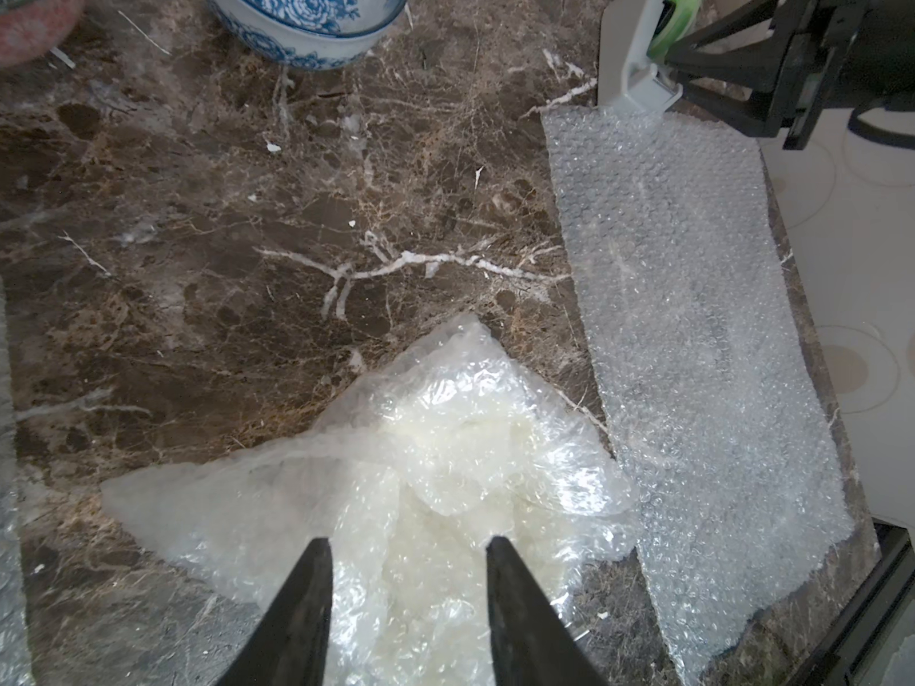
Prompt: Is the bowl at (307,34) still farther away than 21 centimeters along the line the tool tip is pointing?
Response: Nope.

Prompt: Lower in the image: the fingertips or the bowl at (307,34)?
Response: The fingertips are lower in the image.

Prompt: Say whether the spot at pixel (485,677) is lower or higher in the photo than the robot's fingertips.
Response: The spot at pixel (485,677) is lower in the photo.

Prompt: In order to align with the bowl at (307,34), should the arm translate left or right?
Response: I'd say left.

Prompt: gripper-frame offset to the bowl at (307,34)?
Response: Move the gripper 4.4 centimeters left, 12.5 centimeters up and 14.8 centimeters forward.

